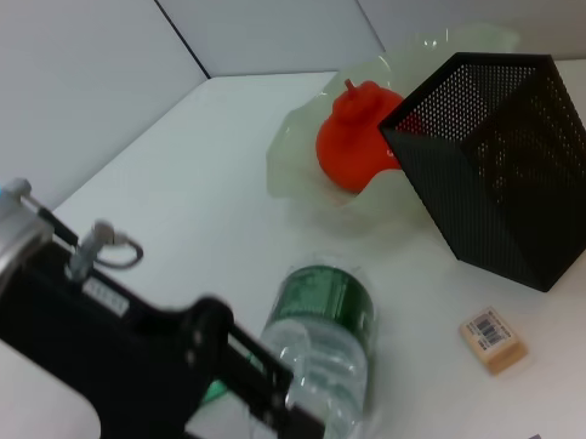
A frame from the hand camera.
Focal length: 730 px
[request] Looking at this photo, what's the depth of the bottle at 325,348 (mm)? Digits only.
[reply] 384
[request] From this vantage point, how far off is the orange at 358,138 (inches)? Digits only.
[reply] 22.4
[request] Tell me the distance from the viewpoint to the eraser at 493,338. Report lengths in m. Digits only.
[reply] 0.384
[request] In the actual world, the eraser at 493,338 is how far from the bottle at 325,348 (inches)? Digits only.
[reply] 3.4
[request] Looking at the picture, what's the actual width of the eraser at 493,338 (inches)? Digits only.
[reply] 0.9
